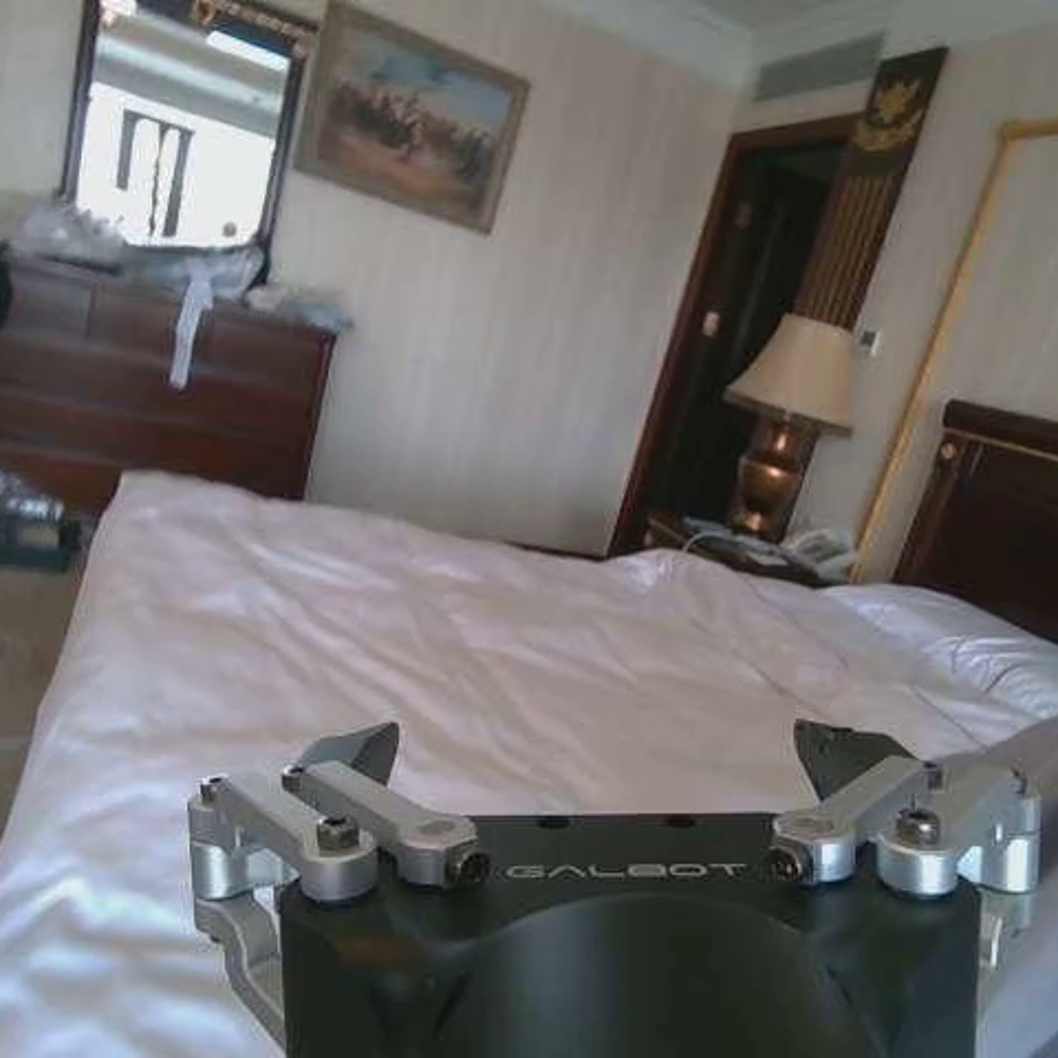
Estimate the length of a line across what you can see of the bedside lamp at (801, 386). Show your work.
Physical size ≈ 63.9 cm
Endpoints: (734, 496), (838, 327)
Apparent size = √((838 − 734)² + (496 − 327)²) = 198 px
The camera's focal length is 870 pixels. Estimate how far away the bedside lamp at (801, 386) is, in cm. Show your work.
Depth = focal length × physical size ÷ apparent size = 870 × 63.9 ÷ 198 = 280.8 cm
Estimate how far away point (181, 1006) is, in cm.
55.0
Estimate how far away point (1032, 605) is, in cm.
223.2
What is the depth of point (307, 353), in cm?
304.5
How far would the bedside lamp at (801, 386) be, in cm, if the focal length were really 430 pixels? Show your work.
Depth = focal length × physical size ÷ apparent size = 430 × 63.9 ÷ 198 = 138.8 cm
